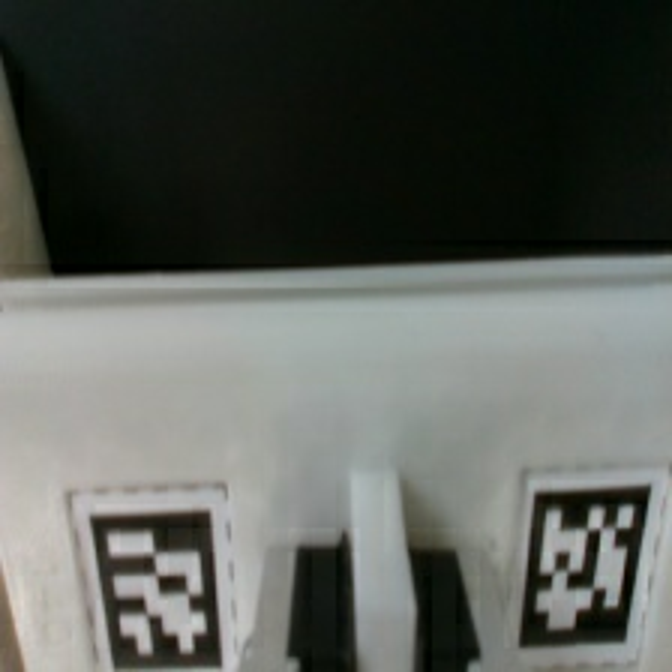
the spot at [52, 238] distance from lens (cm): 14.0
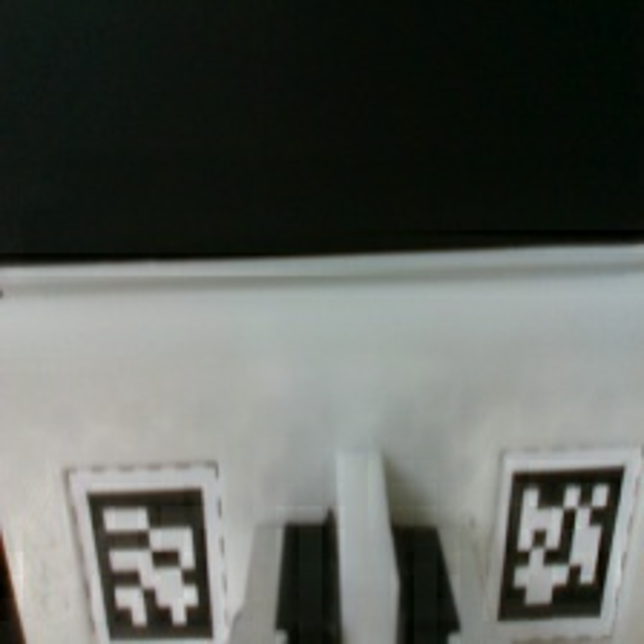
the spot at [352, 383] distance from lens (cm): 10.3
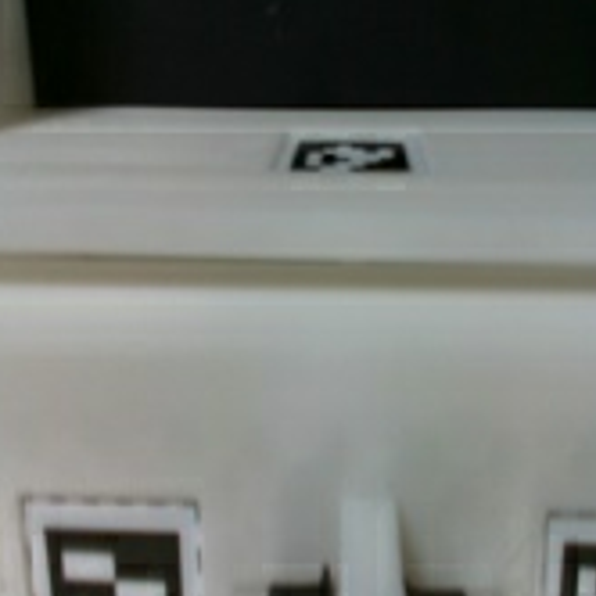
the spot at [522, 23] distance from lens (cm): 12.0
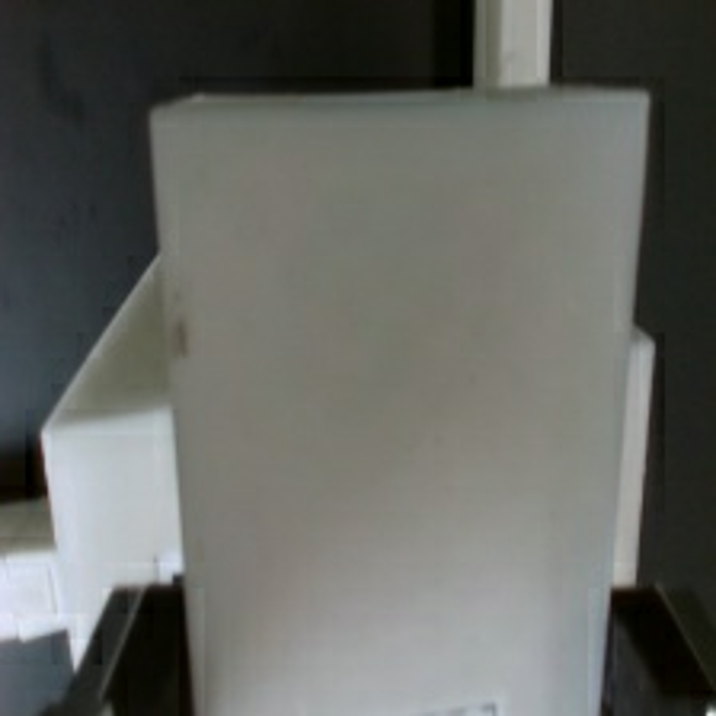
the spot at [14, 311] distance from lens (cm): 21.3
